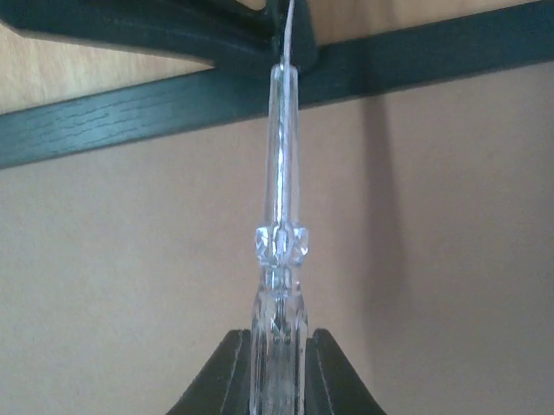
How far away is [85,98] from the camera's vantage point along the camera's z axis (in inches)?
5.94

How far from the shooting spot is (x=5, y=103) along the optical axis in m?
0.16

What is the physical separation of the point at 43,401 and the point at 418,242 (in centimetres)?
16.3

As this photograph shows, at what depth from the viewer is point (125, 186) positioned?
0.15m

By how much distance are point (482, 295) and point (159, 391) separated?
130 millimetres

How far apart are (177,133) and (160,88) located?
1.9 centimetres

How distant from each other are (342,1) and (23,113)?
0.13 m

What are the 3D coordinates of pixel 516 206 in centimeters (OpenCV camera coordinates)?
(8.5, 0.0, 13.8)

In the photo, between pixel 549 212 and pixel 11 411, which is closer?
pixel 549 212

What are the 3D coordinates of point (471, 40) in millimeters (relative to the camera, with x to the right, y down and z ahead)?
(68, -58, 136)

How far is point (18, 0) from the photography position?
2.93 inches

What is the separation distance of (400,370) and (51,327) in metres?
0.14

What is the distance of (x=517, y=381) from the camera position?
147mm

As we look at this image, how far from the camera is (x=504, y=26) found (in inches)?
5.30

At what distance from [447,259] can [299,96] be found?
3.15 inches

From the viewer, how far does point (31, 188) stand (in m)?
0.15

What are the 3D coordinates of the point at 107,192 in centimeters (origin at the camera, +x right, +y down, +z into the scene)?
(-6.4, -0.6, 14.7)

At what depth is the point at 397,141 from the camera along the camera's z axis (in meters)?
0.14

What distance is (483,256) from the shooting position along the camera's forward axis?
141 mm
